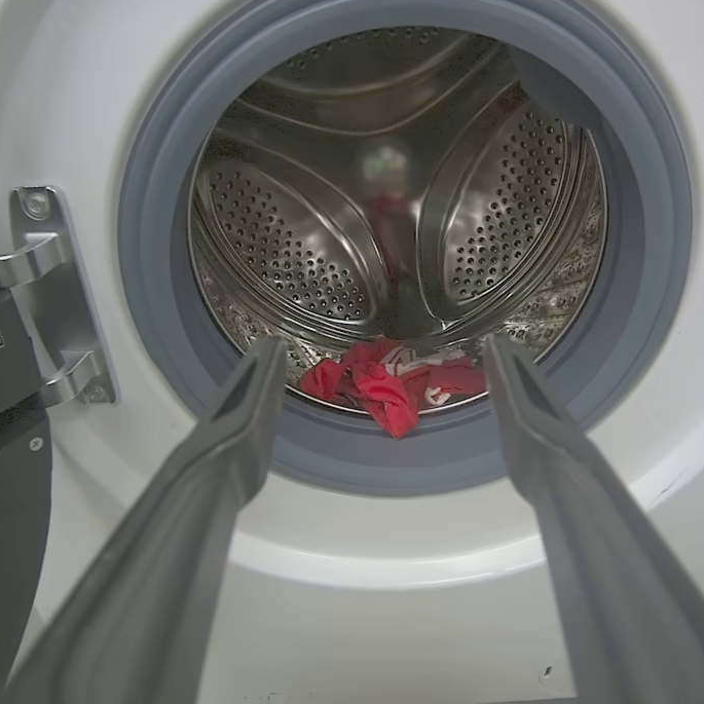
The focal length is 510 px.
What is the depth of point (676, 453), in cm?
36.8
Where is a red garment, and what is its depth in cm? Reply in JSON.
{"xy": [386, 381], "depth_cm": 42.2}
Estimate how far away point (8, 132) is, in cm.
25.5
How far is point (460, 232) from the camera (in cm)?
69.3
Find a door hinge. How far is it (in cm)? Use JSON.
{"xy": [40, 273], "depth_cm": 26.9}
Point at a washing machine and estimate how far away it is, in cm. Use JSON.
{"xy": [113, 168], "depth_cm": 27.0}
